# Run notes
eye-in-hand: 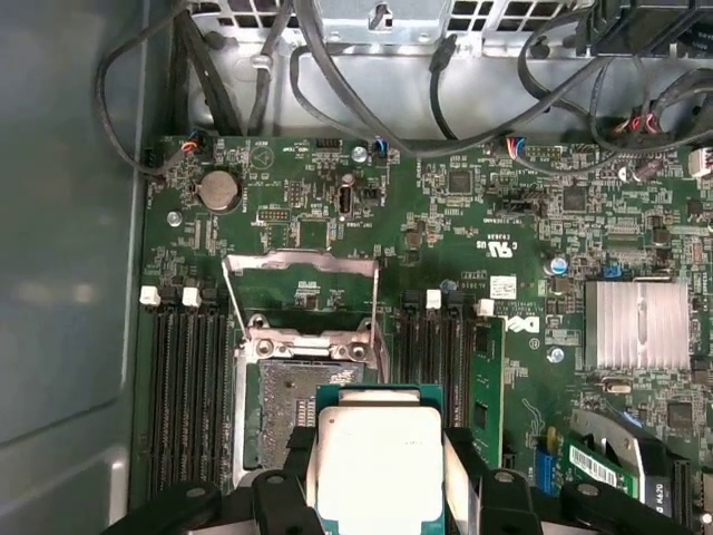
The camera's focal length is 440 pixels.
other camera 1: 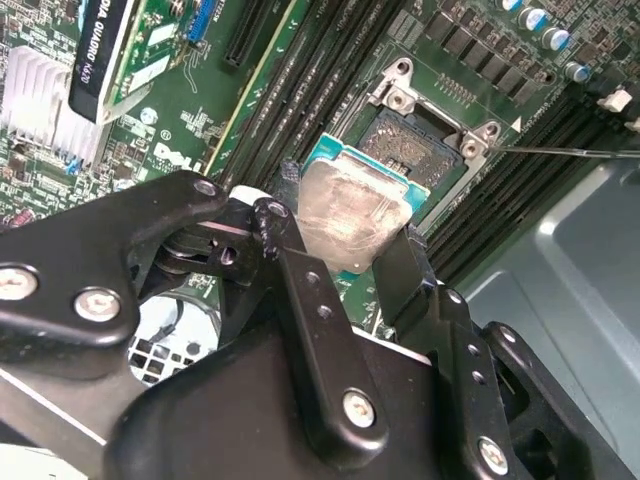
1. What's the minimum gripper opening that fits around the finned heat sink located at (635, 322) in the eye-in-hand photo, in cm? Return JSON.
{"value_cm": 4.7}
